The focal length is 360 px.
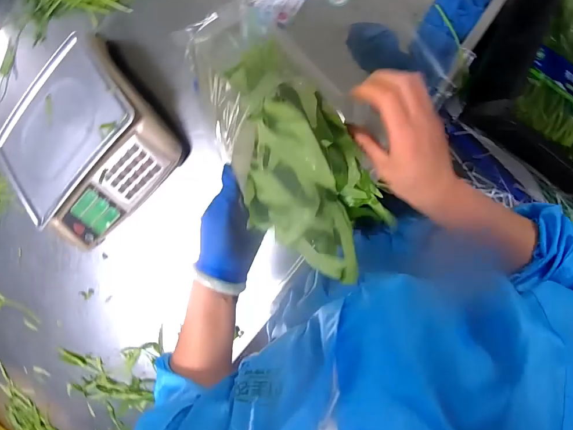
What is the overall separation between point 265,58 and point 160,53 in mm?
306

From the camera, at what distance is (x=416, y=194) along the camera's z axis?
1.096 ft

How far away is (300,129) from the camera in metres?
0.30

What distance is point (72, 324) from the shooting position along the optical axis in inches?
32.23

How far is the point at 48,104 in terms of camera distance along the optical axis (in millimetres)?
585

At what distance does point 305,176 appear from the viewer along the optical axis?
0.31 m

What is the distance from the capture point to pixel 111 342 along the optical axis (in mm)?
816

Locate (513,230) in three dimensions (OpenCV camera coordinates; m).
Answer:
(0.237, 0.018, 0.320)

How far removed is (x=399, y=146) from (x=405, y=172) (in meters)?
0.03

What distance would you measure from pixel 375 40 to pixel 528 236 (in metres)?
0.43

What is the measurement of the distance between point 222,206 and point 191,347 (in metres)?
0.17

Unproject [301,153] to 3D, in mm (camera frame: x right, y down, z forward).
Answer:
(13, -52, 304)

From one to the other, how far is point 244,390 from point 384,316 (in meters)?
0.13

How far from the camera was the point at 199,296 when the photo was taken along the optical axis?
389mm

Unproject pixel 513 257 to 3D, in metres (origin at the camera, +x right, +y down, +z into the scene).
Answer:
(0.236, 0.047, 0.317)

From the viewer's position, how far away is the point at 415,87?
0.965 feet

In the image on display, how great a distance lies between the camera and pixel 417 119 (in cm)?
29.4
